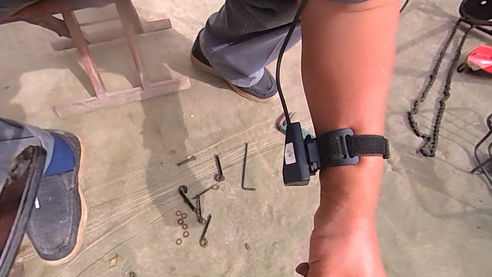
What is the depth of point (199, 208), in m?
0.518
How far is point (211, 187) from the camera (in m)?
0.536
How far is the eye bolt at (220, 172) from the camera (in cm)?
56.3
